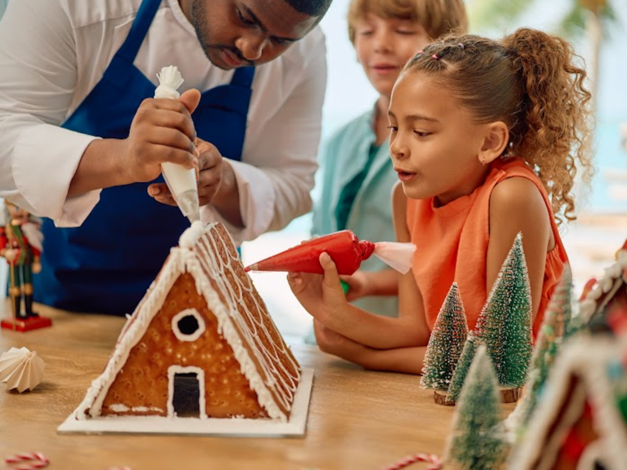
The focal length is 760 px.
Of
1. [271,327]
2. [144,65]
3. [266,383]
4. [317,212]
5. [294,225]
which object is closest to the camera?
[266,383]

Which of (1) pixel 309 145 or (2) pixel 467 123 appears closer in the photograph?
(2) pixel 467 123

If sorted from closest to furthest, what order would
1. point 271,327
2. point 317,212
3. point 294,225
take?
1. point 271,327
2. point 317,212
3. point 294,225

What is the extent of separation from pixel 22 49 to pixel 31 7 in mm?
82

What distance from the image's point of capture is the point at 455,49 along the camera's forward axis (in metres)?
1.35

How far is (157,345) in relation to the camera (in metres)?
1.06

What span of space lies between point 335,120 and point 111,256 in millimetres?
14082

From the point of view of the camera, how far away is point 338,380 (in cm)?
131

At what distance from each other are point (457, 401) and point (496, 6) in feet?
22.2

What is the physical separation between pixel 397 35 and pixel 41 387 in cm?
114

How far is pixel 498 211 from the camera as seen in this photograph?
4.17 feet

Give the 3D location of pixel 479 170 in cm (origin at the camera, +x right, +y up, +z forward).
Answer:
(29, 11, 135)

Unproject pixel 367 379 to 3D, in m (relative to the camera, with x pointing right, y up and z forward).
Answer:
(0.09, -0.25, 1.32)

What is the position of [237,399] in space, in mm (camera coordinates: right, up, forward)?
(-109, -234, 1081)

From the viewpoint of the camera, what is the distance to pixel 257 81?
66.5 inches

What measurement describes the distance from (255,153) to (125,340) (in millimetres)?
845

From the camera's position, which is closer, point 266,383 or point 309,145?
point 266,383

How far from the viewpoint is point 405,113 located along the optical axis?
1320mm

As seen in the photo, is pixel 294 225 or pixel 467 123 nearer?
pixel 467 123

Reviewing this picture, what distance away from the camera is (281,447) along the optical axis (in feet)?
3.35

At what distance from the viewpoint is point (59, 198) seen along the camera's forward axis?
134cm

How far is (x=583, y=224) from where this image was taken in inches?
208

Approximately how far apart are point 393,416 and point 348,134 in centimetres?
109
